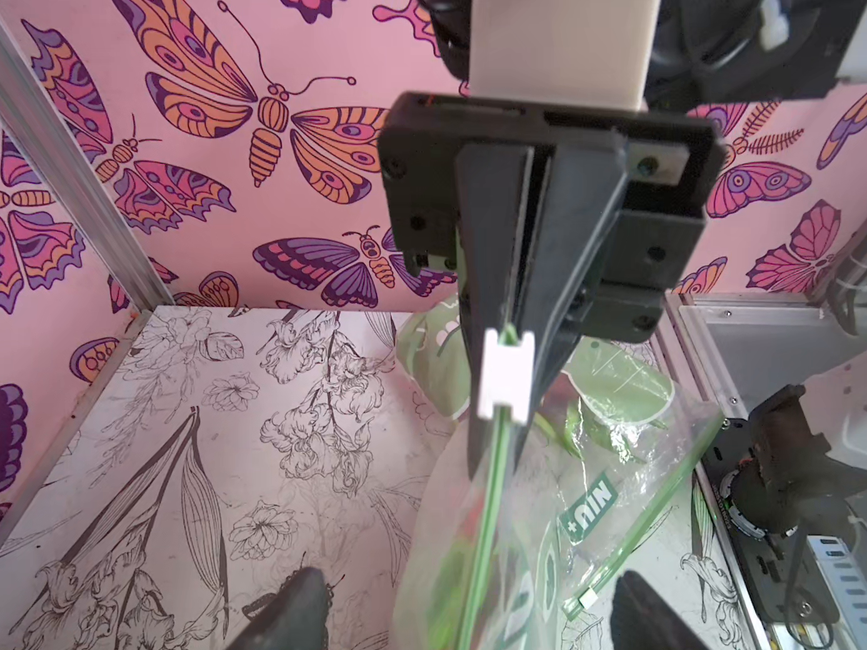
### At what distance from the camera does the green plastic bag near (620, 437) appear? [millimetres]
About 400 mm.

